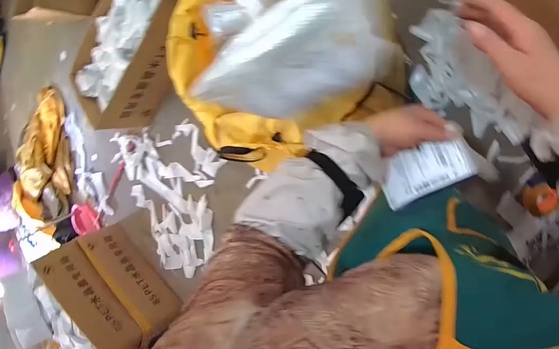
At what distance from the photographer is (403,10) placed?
1079 millimetres

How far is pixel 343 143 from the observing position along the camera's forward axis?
397 millimetres

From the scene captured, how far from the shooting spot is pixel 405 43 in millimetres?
1096

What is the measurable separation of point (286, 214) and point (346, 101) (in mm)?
357

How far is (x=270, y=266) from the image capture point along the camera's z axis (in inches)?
11.65

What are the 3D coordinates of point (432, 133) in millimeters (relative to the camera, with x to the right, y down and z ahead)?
(205, -57, 416)

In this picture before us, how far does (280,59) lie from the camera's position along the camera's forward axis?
331 mm

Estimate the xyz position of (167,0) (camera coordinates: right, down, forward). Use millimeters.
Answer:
(-527, -710, 1236)

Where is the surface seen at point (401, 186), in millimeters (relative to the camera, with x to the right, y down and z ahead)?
(173, 18, 453)

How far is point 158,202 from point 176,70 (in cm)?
116.5

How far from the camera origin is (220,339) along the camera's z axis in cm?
17.9

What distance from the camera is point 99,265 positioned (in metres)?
1.73

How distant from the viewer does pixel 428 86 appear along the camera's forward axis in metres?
1.10

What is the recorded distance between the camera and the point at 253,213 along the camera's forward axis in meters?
0.37
